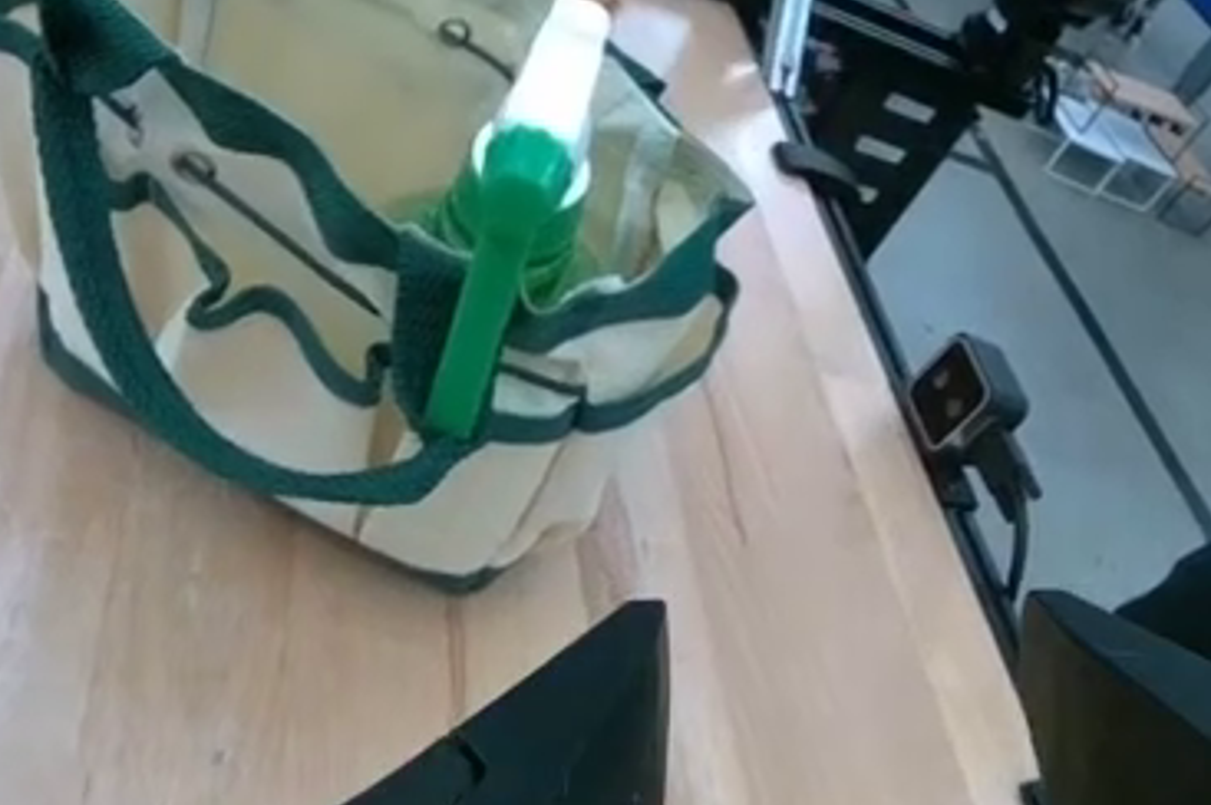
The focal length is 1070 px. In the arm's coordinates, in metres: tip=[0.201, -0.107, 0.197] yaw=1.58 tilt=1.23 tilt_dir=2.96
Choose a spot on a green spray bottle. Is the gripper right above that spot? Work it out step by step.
Green spray bottle: at (499, 219)
Where the gripper would land: below the picture
Error right in the picture ~ -0.041 m
Error up in the picture ~ 0.106 m
Picture right, in the arm's axes = (cos(yaw), sin(yaw)) = (cos(1.58), sin(1.58)) = (-0.009, 1.000)
Picture up, in the arm's axes = (-sin(yaw), cos(yaw)) = (-1.000, -0.009)
Move = error right * picture right + error up * picture up = -0.041 * (-0.009, 1.000) + 0.106 * (-1.000, -0.009) = (-0.106, -0.042) m
New position = tip + move = (0.201, -0.107) + (-0.106, -0.042) = (0.095, -0.149) m
Length of the move = sqrt((-0.106)**2 + (-0.042)**2) = 0.114 m
Lined up (within 0.02 m)? 0.114 >= 0.02, so no
